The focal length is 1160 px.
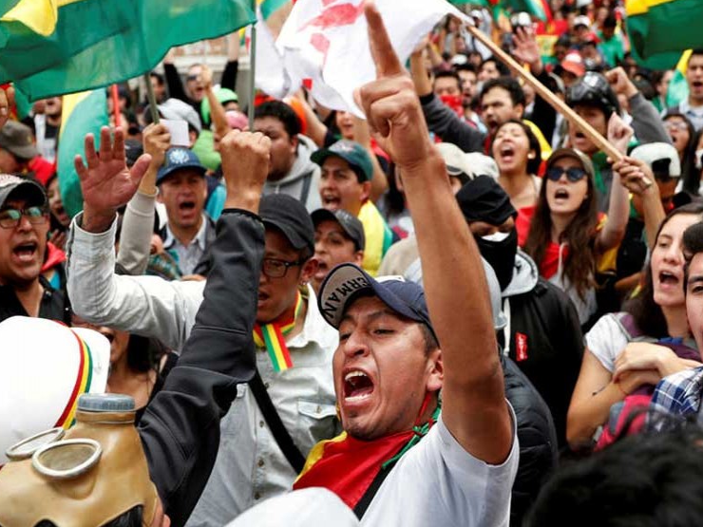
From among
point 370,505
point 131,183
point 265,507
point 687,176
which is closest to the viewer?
point 265,507

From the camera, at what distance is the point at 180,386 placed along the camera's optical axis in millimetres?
2801

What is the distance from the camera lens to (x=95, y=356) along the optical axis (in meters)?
2.93

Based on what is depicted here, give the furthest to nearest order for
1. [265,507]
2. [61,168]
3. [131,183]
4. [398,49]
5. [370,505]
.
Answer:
[61,168] → [398,49] → [131,183] → [370,505] → [265,507]

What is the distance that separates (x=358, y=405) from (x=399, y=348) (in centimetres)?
18

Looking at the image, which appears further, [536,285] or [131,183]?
[536,285]

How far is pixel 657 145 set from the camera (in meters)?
6.58

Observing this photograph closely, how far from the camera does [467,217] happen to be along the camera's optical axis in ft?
17.5

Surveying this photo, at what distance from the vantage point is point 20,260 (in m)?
4.47

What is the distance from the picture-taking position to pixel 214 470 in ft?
11.9

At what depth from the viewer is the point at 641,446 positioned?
58.4 inches

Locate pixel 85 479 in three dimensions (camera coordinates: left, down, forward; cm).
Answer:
(46, 38, 202)

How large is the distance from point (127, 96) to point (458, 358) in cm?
1194

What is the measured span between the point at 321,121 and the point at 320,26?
6.97 m

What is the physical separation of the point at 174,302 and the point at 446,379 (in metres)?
1.66

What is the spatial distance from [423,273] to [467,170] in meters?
4.49

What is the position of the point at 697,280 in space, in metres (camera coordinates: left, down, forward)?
(-0.99, 0.05, 3.33)

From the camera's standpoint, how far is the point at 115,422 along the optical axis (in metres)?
2.17

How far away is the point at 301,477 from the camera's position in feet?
10.2

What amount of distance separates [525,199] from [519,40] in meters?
1.93

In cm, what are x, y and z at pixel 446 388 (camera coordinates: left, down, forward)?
(-19, 25, 231)

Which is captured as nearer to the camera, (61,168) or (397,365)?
(397,365)

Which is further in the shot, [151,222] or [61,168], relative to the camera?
[61,168]
